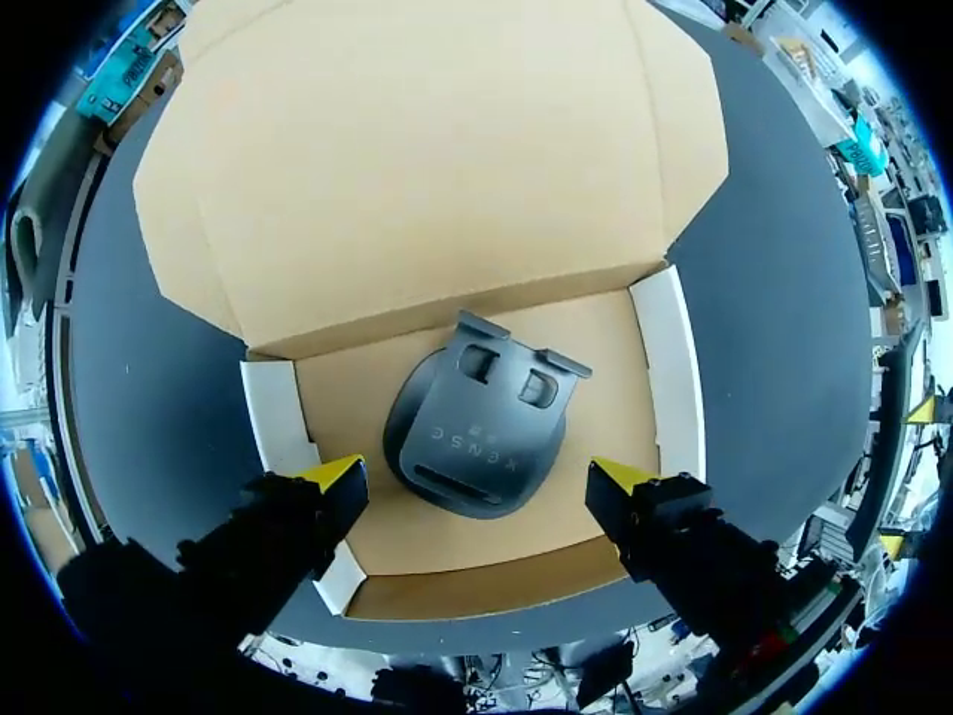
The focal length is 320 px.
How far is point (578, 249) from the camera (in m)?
0.107
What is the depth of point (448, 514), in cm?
14.5
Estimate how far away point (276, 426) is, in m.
0.124
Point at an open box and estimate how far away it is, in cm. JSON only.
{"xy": [666, 365], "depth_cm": 12.8}
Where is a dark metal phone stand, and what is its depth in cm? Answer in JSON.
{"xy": [480, 429], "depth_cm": 12.6}
